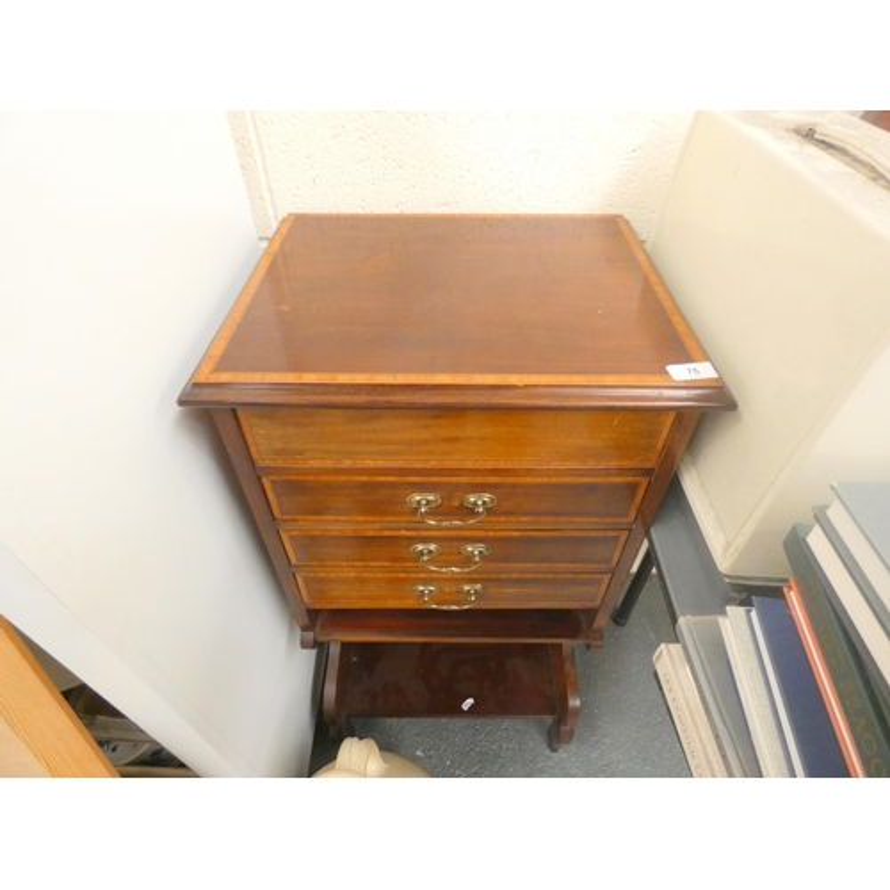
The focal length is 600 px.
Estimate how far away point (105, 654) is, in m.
0.584
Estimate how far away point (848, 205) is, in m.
0.541
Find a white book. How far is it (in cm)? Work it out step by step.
Location: (755, 693)
Edges: (730, 606), (778, 776)
Span in pixels = sqrt((778 - 730)^2 + (776 - 606)^2) = 177 px
Physical span: about 17.7 cm
Depth = focal length * physical span / span in pixels = 600 * 17.7 / 177 = 60.0 cm
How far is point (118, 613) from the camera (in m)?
0.591
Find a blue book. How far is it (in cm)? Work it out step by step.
Location: (796, 693)
Edges: (762, 597), (825, 776)
Span in pixels = sqrt((825 - 762)^2 + (776 - 597)^2) = 190 px
Physical span: about 18.0 cm
Depth = focal length * physical span / span in pixels = 600 * 18.0 / 190 = 56.8 cm
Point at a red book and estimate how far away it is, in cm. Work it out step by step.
Location: (825, 680)
Edges: (791, 579), (858, 776)
Span in pixels = sqrt((858 - 791)^2 + (776 - 579)^2) = 208 px
Physical span: about 18.7 cm
Depth = focal length * physical span / span in pixels = 600 * 18.7 / 208 = 53.9 cm
